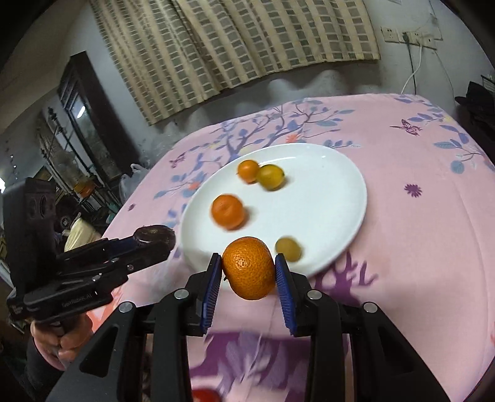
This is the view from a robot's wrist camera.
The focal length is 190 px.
> Image-space vertical direction needed to move the yellow-orange tomato near [248, 169] onto the orange near [248, 263]: up or down?
down
> To reach the orange near [248, 263], which is stationary, would the white plate near [320, 205] move closer to the camera or farther from the camera?
closer
> Can you tell me if the orange near [248, 263] is too wide for a gripper that opens to 0.06 m?
no
> If the gripper picked up the orange near [248, 263], would it bring it closer to the camera or farther from the camera to place it at the yellow-orange tomato near [248, 169]?
farther
